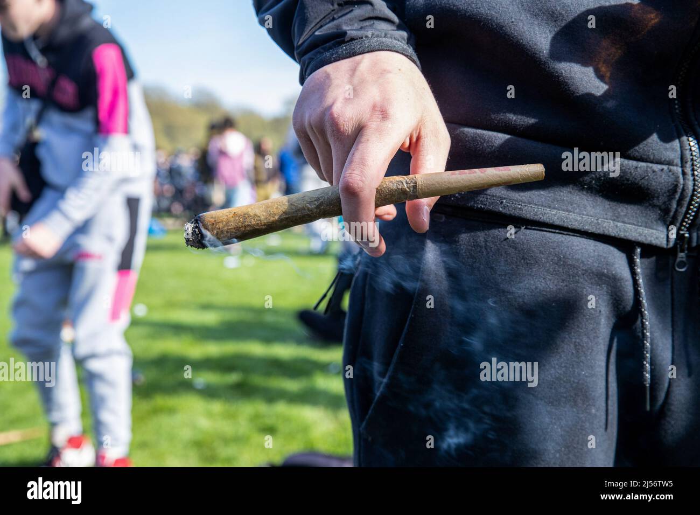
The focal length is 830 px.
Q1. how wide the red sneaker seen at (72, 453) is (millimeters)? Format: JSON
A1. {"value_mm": 100}

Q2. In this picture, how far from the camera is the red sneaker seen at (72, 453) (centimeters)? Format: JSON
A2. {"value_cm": 285.5}

